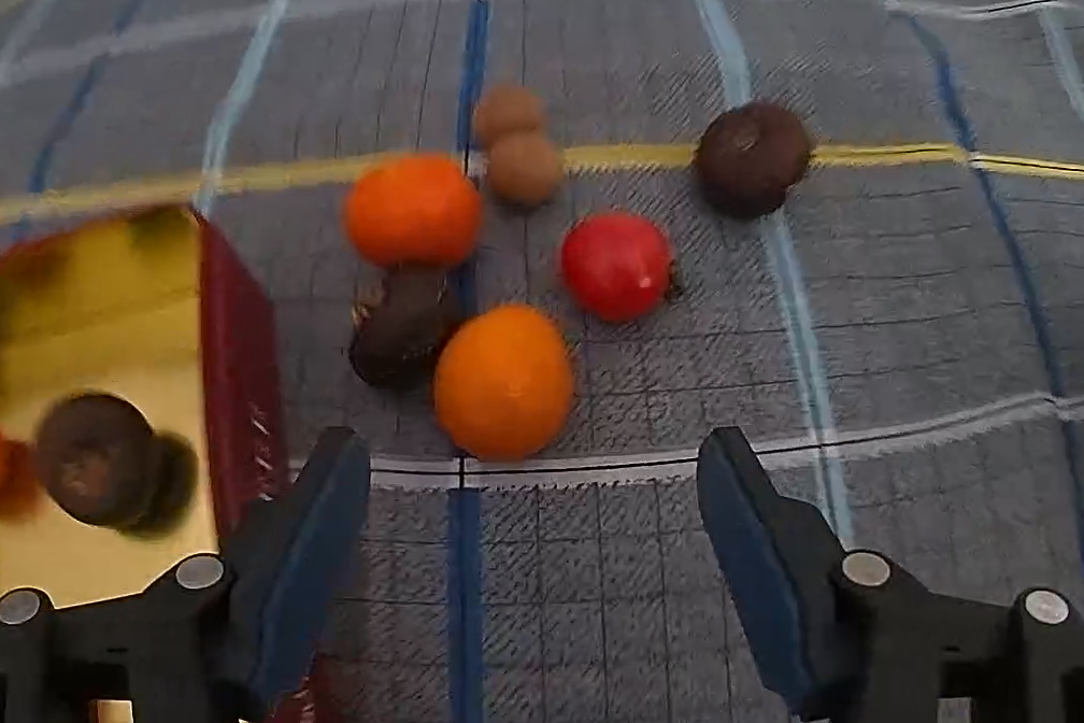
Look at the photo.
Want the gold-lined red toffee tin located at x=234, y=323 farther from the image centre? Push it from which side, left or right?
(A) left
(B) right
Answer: B
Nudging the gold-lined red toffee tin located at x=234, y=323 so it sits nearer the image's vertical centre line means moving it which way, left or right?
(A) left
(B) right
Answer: B
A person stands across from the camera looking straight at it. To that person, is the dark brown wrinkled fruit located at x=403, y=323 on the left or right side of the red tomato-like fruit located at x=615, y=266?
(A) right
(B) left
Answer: A
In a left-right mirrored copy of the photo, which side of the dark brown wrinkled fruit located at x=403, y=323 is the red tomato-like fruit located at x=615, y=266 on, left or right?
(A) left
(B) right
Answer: A
